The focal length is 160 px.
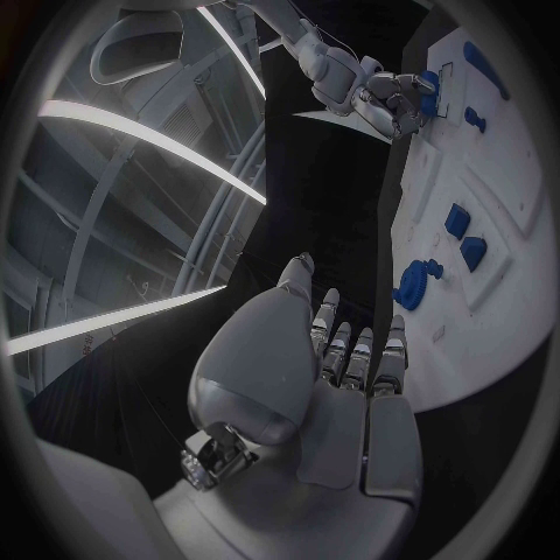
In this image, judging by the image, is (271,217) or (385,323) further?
(271,217)

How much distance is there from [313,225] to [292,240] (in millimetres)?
259

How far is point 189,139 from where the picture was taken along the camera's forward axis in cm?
178.3

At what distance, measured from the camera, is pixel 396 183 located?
0.35 m

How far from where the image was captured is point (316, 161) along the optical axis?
1267mm

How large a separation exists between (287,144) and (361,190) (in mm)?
762

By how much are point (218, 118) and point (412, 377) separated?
3103mm

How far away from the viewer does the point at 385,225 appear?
0.41 meters

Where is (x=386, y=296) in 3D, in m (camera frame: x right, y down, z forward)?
(0.231, 0.029, 0.302)

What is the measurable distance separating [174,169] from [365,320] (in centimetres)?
276.1

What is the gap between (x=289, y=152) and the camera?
1.33 m

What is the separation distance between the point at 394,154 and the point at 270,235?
4.715 feet

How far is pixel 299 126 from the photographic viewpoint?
1120 millimetres

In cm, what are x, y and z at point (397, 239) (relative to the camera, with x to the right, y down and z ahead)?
(24.5, -6.9, 27.9)

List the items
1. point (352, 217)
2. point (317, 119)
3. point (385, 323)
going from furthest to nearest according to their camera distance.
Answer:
point (352, 217)
point (317, 119)
point (385, 323)

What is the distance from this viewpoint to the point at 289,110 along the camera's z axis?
105.2 centimetres

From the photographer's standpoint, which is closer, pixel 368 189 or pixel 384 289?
pixel 384 289

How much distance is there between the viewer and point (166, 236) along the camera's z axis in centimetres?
199.1

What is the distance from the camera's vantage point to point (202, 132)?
6.311 feet

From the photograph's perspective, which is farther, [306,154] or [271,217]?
[271,217]

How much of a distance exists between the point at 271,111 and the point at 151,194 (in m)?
1.79

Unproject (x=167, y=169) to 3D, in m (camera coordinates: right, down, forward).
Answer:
(-1.633, -1.265, 1.700)

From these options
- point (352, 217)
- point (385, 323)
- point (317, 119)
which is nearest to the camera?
point (385, 323)
